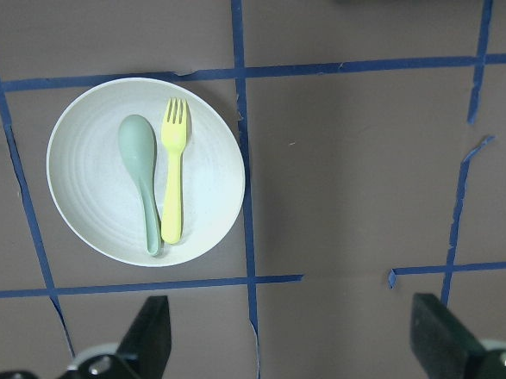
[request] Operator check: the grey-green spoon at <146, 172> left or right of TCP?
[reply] Should be left.
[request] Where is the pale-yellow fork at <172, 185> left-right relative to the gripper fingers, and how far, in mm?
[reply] Looks like 109mm left.
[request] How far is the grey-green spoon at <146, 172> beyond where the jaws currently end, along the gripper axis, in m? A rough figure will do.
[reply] About 0.26m along the axis.
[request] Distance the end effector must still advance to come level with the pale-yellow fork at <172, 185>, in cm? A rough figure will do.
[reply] I'd say 27cm.
